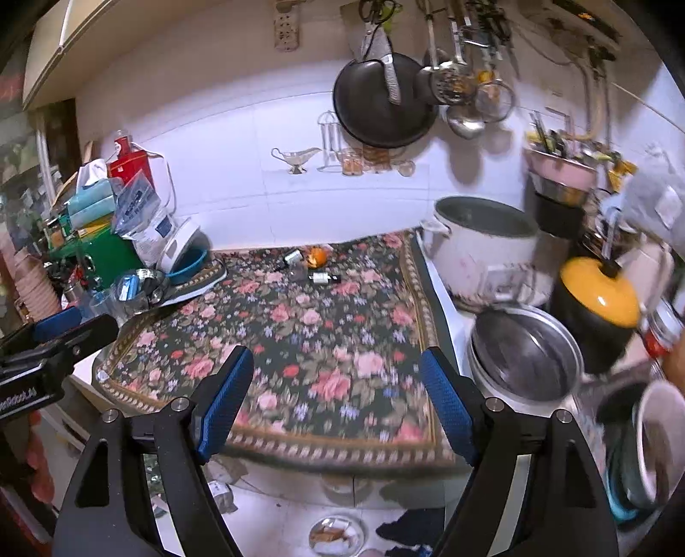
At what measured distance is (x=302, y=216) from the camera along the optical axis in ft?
2.470

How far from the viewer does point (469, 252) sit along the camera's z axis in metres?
0.432

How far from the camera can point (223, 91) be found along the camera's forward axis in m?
0.570

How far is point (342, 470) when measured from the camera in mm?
277

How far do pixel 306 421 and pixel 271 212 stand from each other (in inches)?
23.40

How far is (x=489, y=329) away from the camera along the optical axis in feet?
1.309

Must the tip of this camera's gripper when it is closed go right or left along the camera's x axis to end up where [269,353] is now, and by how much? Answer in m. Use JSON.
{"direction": "left", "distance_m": 0.119}

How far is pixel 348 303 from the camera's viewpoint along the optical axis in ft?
1.818

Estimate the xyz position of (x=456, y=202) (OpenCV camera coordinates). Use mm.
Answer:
(281, -189, 550)

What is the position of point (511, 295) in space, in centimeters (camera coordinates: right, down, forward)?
(35.2, 2.3, 44.6)

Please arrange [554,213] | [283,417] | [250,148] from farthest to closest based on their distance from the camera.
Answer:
1. [250,148]
2. [554,213]
3. [283,417]

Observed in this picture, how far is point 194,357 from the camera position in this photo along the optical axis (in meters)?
0.450

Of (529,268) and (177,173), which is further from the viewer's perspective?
(177,173)

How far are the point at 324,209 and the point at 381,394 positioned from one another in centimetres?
54.1

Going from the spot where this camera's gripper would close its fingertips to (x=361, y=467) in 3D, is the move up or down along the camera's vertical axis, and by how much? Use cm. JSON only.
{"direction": "down", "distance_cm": 19.4}

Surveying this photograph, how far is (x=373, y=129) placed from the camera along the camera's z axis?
570 millimetres

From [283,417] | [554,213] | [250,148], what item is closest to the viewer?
[283,417]

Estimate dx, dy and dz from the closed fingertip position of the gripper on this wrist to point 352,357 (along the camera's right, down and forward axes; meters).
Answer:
(0.027, 0.087, 0.307)

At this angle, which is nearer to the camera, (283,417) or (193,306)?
(283,417)

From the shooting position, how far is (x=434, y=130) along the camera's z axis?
1.943 ft

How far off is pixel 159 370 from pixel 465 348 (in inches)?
22.95

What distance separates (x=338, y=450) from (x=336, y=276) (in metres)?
0.419

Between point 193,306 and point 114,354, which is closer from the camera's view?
point 114,354

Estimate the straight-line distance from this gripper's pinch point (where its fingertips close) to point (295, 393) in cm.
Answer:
29.2

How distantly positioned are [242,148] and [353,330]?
0.579 metres

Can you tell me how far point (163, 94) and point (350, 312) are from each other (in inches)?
35.58

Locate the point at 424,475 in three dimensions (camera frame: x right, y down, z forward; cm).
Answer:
(11.4, 24.7, 26.2)
